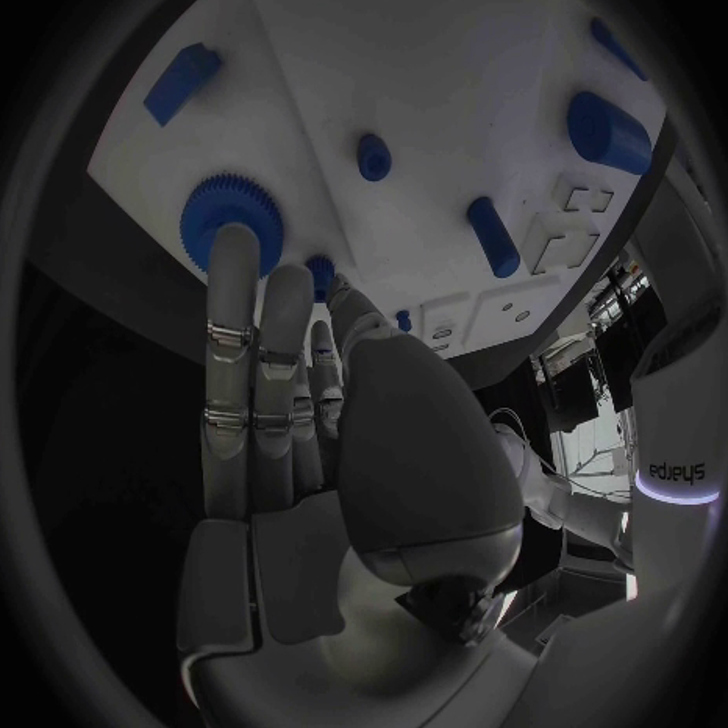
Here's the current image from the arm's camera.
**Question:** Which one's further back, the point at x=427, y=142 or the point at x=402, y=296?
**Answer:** The point at x=402, y=296.

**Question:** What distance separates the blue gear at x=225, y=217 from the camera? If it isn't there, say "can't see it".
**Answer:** 0.082 m.

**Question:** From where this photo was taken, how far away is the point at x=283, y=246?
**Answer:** 0.122 m.

